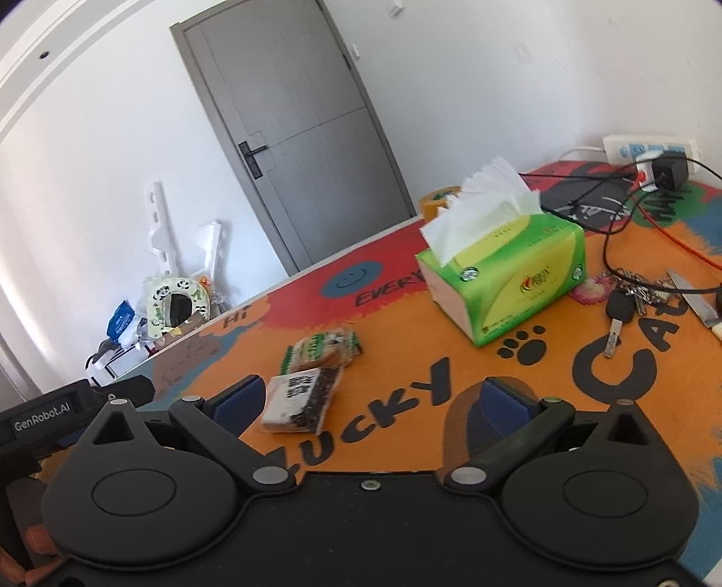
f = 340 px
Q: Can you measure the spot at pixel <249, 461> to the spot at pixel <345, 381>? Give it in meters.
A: 0.242 meters.
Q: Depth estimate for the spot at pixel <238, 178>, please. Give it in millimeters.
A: 1699 millimeters.
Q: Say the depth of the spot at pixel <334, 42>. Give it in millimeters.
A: 1509 millimeters.
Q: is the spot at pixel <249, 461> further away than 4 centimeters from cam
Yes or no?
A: Yes.
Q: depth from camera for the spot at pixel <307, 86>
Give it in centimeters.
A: 159.0 centimeters.
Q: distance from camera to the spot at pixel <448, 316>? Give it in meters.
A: 0.319 meters.
